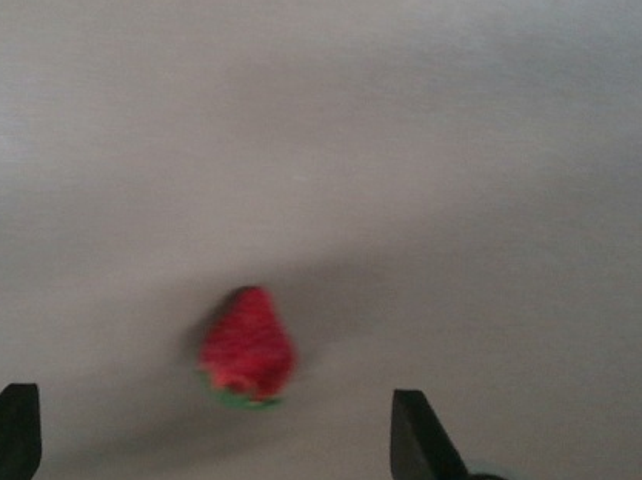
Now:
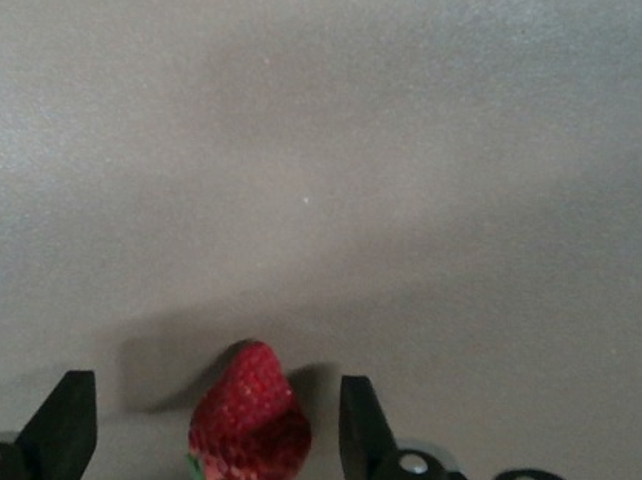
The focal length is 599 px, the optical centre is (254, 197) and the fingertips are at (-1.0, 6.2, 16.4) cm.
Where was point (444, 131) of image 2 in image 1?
[407, 130]
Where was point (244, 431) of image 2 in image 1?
[246, 351]
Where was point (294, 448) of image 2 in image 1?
[288, 362]
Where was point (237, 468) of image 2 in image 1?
[240, 378]
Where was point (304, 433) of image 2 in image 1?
[292, 350]
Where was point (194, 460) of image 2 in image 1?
[201, 373]
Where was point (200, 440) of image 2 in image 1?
[207, 357]
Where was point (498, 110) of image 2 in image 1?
[448, 116]
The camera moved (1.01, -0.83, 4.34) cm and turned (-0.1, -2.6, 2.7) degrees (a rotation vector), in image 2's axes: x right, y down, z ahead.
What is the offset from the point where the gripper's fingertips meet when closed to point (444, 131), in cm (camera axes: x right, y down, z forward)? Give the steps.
In image 1: (407, 130)
Lens distortion: small
Without the rotation = (407, 130) rotated by (0.1, 2.6, -2.7) degrees = (433, 120)
Parallax in x = 433 - 444 = -11 px
Pixels from centre = 433 - 254 = 179 px
Depth = (focal length · move right - pixels from centre · move ahead) / parallax = (599 · 1.01 - 179 · 4.34) / (-11) = (604.99 - 776.86) / (-11) = -171.87 / (-11) = 15.6 cm
Right of the camera = (x - centre x) · depth / focal length = (444 - 254) · 15.6 / 599 = 4.9 cm
Down from the camera = (y - centre y) · depth / focal length = (131 - 197) · 15.6 / 599 = -1.7 cm
Offset = (right, down, depth) - fingertips = (4.9, -1.7, 15.6) - (-1.0, 6.2, 16.4) = (5.9, -7.9, -0.8) cm
Between the fingers? no
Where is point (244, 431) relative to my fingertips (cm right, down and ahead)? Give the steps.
In image 1: (246, 351)
Lens distortion: small
Without the rotation = (246, 351) rotated by (0.1, 2.6, -2.7) degrees = (280, 350)
Parallax in y = 350 - 431 = -81 px
Pixels from centre = 350 - 197 = 153 px
Depth = (focal length · move down - pixels from centre · move ahead) / parallax = (599 · (-0.83) - 153 · 4.34) / (-81) = (-497.17 - 664.02) / (-81) = -1161.19 / (-81) = 14.3 cm
Right of the camera = (x - centre x) · depth / focal length = (244 - 254) · 14.3 / 599 = -0.2 cm
Down from the camera = (y - centre y) · depth / focal length = (431 - 197) · 14.3 / 599 = 5.6 cm
Offset = (right, down, depth) - fingertips = (-0.2, 5.6, 14.3) - (-1.0, 6.2, 16.4) = (0.8, -0.6, -2.1) cm
Between the fingers? yes
